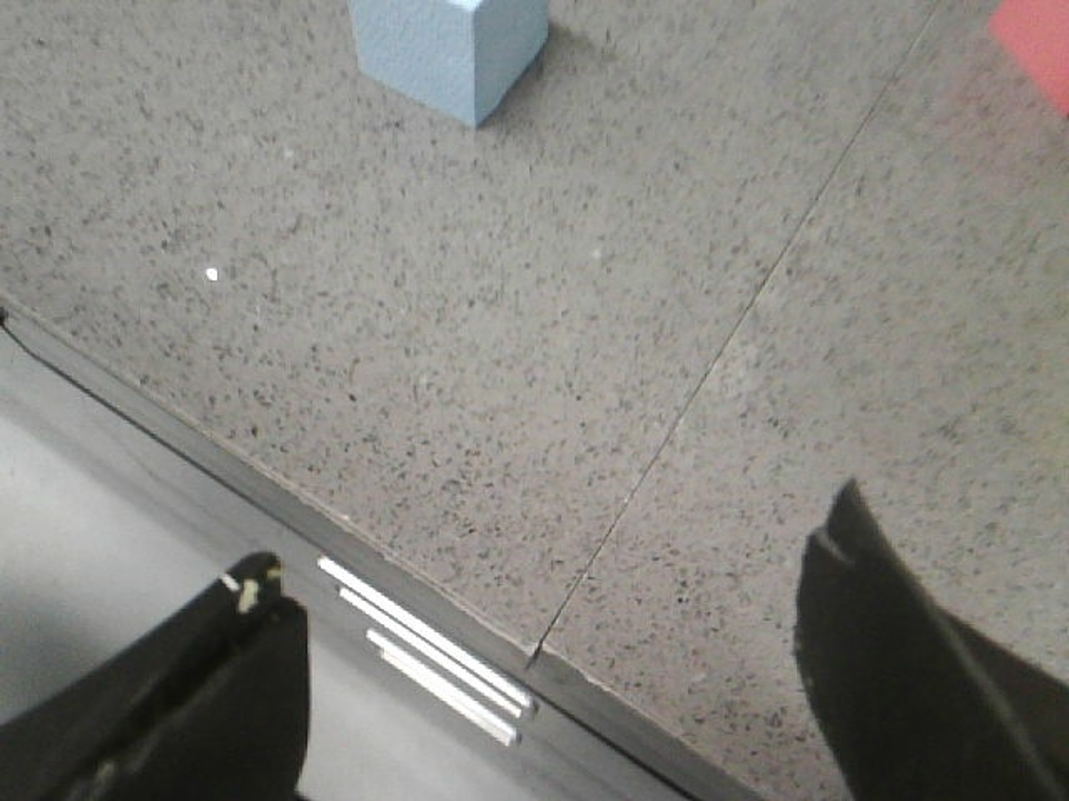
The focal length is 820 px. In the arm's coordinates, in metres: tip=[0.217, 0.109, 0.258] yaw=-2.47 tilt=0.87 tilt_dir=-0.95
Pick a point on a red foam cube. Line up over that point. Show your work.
Red foam cube: pixel (1029, 29)
Going straight down, the gripper lands at: (527, 736)
Error right in the image ≈ 0.233 m
Error up in the image ≈ 0.291 m
Image right, in the arm's axes = (cos(yaw), sin(yaw)) = (cos(-2.47), sin(-2.47)) = (-0.783, -0.622)
Image up, in the arm's axes = (-sin(yaw), cos(yaw)) = (0.622, -0.783)
Move = error right · image right + error up · image up = 0.233 · (-0.783, -0.622) + 0.291 · (0.622, -0.783) = (-0.001, -0.373) m
Target = tip + move = (0.217, 0.109) + (-0.001, -0.373) = (0.216, -0.264) m
Distance to move = √((-0.001)² + (-0.373)²) = 0.373 m
Lined up before the move (within 0.02 m)? 0.373 ≥ 0.02, so no
